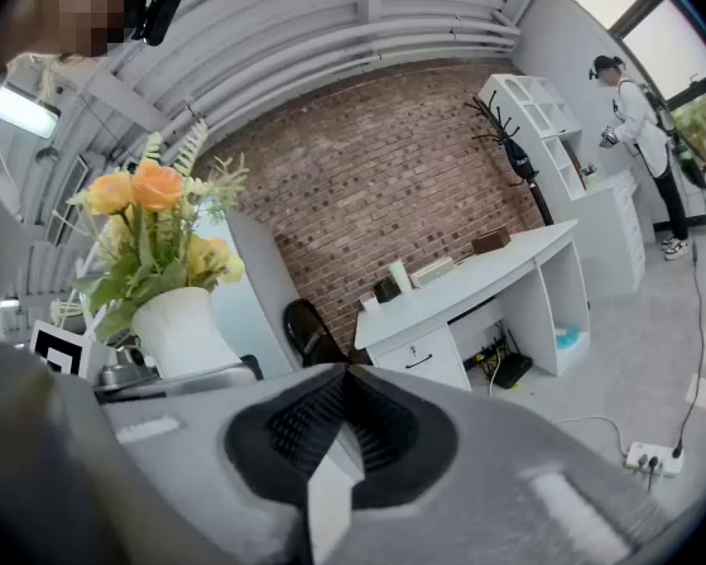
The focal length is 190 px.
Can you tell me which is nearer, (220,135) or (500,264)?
(500,264)

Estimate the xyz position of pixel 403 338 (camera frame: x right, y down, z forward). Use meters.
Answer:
(0.192, 0.211, 0.702)

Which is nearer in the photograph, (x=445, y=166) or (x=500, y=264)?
(x=500, y=264)

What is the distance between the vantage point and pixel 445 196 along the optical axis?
1.237 meters

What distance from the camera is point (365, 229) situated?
1.261m

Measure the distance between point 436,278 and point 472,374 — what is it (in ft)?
2.586

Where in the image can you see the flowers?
[157,236]

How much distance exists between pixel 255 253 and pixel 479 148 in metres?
1.820

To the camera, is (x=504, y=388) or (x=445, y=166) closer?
(x=504, y=388)

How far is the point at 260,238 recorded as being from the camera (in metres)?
0.972

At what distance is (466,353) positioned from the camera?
1.254 m

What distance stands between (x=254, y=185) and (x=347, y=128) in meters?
0.848

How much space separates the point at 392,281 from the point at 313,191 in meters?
0.827

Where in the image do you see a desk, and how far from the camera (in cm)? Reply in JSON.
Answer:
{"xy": [480, 283], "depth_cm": 69.0}

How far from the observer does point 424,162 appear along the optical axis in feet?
4.007

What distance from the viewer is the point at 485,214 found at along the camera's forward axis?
1.238m

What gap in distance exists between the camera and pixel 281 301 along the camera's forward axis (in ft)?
2.925

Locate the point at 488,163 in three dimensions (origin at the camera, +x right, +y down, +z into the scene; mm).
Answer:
(1111, -943, 1209)

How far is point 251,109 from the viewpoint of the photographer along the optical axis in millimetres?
1150
